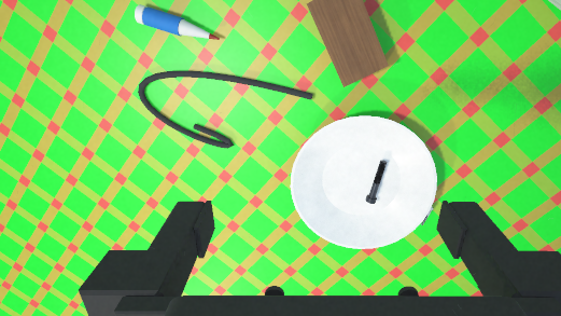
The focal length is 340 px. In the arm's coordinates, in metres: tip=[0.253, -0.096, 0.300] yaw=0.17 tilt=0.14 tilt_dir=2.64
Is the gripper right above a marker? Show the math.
Marker: at (169, 23)
Spot straight below the gripper: (337, 104)
Gap right in the image ≈ -0.172 m
Gap up in the image ≈ 0.082 m
Image right, in the arm's axes = (cos(yaw), sin(yaw)) = (cos(0.17), sin(0.17)) = (0.986, 0.169)
Image up, in the arm's axes = (-sin(yaw), cos(yaw)) = (-0.169, 0.986)
Move = gap right × image right + gap up × image up = -0.172 × (0.986, 0.169) + 0.082 × (-0.169, 0.986) = (-0.183, 0.052) m
Goal = tip + move = (0.253, -0.096) + (-0.183, 0.052) = (0.070, -0.044) m
Distance to move = √((-0.183)² + 0.052²) = 0.190 m
Lined up (within 0.02 m)? 0.190 ≥ 0.02, so no
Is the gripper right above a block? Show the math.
Block: at (348, 32)
Spot straight below the gripper: (337, 104)
Gap right in the image ≈ 0.008 m
Gap up in the image ≈ 0.072 m
Image right, in the arm's axes = (cos(yaw), sin(yaw)) = (cos(0.17), sin(0.17)) = (0.986, 0.169)
Image up, in the arm's axes = (-sin(yaw), cos(yaw)) = (-0.169, 0.986)
Move = gap right × image right + gap up × image up = 0.008 × (0.986, 0.169) + 0.072 × (-0.169, 0.986) = (-0.004, 0.072) m
Goal = tip + move = (0.253, -0.096) + (-0.004, 0.072) = (0.249, -0.024) m
Distance to move = √((-0.004)² + 0.072²) = 0.072 m
Lined up (within 0.02 m)? 0.072 ≥ 0.02, so no
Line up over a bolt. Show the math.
Bolt: at (376, 182)
Spot straight below the gripper: (337, 104)
Gap right in the image ≈ 0.048 m
Gap up in the image ≈ -0.084 m
Image right, in the arm's axes = (cos(yaw), sin(yaw)) = (cos(0.17), sin(0.17)) = (0.986, 0.169)
Image up, in the arm's axes = (-sin(yaw), cos(yaw)) = (-0.169, 0.986)
Move = gap right × image right + gap up × image up = 0.048 × (0.986, 0.169) + (-0.084) × (-0.169, 0.986) = (0.062, -0.075) m
Goal = tip + move = (0.253, -0.096) + (0.062, -0.075) = (0.315, -0.171) m
Distance to move = √(0.062² + (-0.075)²) = 0.097 m
Lined up before moving (within 0.02 m)? 0.097 ≥ 0.02, so no
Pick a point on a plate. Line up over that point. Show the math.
Plate: at (350, 175)
Spot straight below the gripper: (337, 104)
Gap right in the image ≈ 0.019 m
Gap up in the image ≈ -0.080 m
Image right, in the arm's axes = (cos(yaw), sin(yaw)) = (cos(0.17), sin(0.17)) = (0.986, 0.169)
Image up, in the arm's axes = (-sin(yaw), cos(yaw)) = (-0.169, 0.986)
Move = gap right × image right + gap up × image up = 0.019 × (0.986, 0.169) + (-0.080) × (-0.169, 0.986) = (0.032, -0.076) m
Goal = tip + move = (0.253, -0.096) + (0.032, -0.076) = (0.285, -0.172) m
Distance to move = √(0.032² + (-0.076)²) = 0.082 m
Lined up before moving (within 0.02 m)? 0.082 ≥ 0.02, so no
